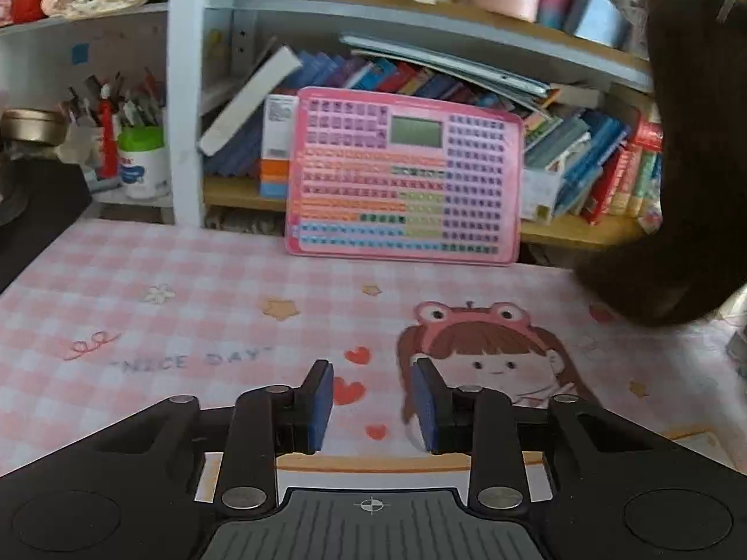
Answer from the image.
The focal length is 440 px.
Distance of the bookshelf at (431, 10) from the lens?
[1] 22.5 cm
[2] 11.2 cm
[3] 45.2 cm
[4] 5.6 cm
[3] 45.2 cm
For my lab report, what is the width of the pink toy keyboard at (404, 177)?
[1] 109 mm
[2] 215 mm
[2] 215 mm
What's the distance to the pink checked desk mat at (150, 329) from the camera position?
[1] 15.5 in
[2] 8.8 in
[1] 15.5 in
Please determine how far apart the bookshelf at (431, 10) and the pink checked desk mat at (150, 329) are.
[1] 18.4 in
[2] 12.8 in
[1] 18.4 in
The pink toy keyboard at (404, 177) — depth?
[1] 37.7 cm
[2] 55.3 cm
[2] 55.3 cm
